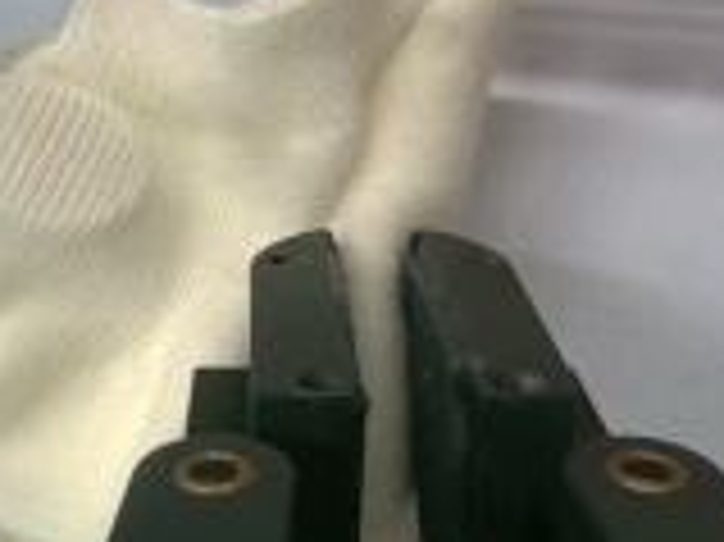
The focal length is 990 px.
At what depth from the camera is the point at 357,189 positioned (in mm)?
99

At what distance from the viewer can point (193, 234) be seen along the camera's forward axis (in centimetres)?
10.0

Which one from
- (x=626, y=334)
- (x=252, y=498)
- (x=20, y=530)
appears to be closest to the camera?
(x=252, y=498)

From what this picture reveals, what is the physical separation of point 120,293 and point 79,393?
0.011m

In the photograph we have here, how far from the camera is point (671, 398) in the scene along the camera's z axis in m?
0.110

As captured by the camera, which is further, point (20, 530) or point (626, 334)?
point (626, 334)

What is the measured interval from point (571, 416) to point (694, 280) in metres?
0.052

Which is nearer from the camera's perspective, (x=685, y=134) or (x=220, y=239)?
(x=220, y=239)

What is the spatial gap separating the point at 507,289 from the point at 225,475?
1.24 inches

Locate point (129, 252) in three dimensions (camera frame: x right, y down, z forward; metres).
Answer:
(-0.023, -0.002, 0.097)

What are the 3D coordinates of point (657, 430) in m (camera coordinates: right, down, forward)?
(0.031, 0.017, 0.109)

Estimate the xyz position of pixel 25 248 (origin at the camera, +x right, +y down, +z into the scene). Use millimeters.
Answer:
(-33, -2, 95)

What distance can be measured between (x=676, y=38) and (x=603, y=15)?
11 mm

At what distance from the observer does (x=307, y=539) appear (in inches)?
2.88

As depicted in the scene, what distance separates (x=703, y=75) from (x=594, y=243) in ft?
0.094

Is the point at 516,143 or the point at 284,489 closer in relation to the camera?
the point at 284,489

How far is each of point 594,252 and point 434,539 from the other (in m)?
0.051

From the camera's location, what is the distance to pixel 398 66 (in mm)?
100

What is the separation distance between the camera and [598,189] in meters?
0.128

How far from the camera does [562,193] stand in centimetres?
12.9

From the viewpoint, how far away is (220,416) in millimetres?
80

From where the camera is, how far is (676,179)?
0.410ft

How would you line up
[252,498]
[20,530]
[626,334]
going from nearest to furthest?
[252,498]
[20,530]
[626,334]
